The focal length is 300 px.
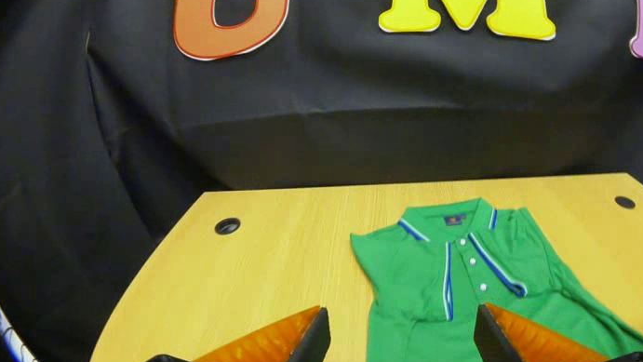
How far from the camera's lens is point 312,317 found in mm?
131

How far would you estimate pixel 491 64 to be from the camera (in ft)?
1.487

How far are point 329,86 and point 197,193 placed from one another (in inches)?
17.57

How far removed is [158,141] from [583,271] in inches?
34.03

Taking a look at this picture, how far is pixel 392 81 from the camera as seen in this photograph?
50.7 centimetres

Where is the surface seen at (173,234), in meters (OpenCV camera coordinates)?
(-0.315, 0.117, 0.555)

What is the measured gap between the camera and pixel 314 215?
548mm

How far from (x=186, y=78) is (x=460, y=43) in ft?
1.815

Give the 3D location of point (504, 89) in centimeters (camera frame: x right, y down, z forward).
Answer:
(33.9, -20.9, 46.8)

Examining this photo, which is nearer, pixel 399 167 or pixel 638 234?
pixel 638 234

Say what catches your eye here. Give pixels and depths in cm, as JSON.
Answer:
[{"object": "button placket", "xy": [474, 268], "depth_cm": 33.6}, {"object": "collar", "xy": [451, 218], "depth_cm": 46.5}, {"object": "wooden table", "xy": [260, 271], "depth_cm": 43.1}]

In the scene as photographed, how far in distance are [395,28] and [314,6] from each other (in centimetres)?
16.1

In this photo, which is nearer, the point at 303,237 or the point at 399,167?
the point at 303,237

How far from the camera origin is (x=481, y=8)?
1.328 ft

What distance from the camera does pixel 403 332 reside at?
26.6 centimetres

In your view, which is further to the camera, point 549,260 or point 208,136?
point 208,136

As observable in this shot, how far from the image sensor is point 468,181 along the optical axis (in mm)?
563

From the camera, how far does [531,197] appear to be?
1.519 ft
